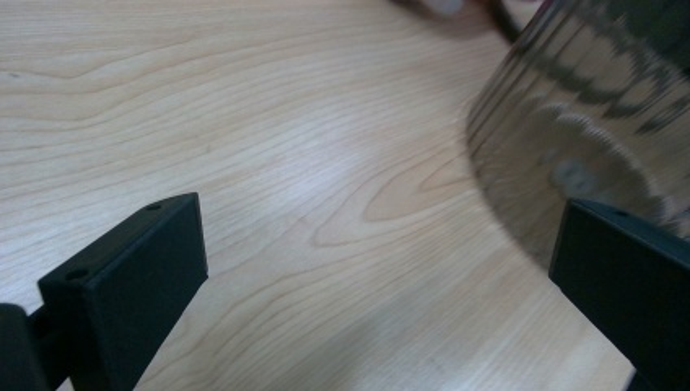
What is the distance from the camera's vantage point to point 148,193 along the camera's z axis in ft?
0.45

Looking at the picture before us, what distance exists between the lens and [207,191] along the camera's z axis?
0.475 feet

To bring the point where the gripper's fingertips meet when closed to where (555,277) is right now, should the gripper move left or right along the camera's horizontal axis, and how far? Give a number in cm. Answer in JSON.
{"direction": "right", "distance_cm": 4.4}

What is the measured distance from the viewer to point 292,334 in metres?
0.12

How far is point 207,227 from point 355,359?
74 mm

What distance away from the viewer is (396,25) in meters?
0.27

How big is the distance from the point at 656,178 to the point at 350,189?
0.12 m

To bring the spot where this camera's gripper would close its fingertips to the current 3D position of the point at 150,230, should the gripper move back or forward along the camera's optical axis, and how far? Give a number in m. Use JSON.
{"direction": "back", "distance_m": 0.046}

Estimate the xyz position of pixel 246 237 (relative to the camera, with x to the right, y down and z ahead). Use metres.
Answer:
(-0.039, 0.016, 0.140)

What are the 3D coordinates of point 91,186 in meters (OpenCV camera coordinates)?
(-0.095, -0.003, 0.131)

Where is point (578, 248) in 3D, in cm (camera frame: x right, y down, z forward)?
(5.4, 1.2, 8.1)

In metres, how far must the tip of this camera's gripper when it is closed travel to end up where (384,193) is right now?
0.06

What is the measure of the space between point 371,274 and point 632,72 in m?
0.12

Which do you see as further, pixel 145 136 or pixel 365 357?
pixel 145 136

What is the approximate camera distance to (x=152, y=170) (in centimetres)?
14.2

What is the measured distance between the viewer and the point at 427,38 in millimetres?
273

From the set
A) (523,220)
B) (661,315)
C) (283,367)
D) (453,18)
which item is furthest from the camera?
(453,18)

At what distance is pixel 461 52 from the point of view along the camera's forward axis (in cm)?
27.8

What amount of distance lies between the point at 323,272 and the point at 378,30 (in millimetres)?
193

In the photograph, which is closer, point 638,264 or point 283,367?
point 638,264

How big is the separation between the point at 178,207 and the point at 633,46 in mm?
163

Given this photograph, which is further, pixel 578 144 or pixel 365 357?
pixel 578 144

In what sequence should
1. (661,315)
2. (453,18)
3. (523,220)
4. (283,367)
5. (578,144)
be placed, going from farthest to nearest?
(453,18)
(523,220)
(578,144)
(283,367)
(661,315)

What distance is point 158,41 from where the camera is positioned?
0.595 feet

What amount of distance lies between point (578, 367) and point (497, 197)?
0.279 feet

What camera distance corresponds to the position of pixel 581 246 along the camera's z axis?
8.0 centimetres

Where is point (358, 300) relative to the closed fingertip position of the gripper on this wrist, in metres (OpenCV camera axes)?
(-0.004, 0.034, 0.026)
